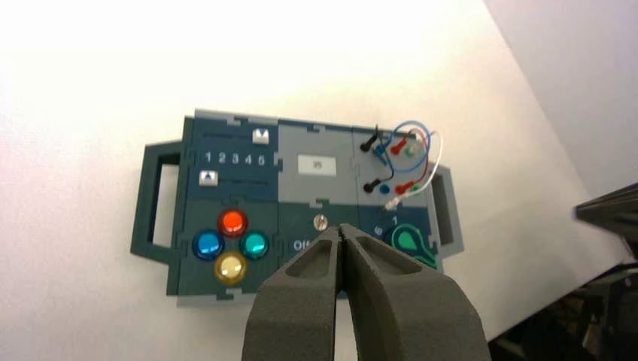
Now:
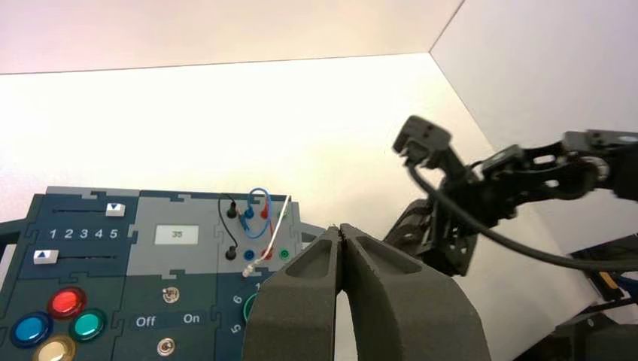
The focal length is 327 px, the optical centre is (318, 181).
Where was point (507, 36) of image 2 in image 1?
out of view
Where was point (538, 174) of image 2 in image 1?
moved
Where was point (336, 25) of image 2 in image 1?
out of view
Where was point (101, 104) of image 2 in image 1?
[94, 18]
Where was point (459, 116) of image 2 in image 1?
[498, 53]
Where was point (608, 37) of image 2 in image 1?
out of view
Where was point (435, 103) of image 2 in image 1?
[472, 36]
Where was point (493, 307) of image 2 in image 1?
[518, 261]
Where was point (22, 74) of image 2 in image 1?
out of view
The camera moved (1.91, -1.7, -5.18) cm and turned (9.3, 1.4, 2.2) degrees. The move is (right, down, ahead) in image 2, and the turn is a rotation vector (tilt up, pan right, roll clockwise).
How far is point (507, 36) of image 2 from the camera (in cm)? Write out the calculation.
Same point in image 1: out of view, so can't triangulate
Depth by eye ~ 71.3 cm
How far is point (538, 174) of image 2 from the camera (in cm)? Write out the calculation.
Same point in image 1: it moved, so can't triangulate
Depth by eye ~ 26.9 cm
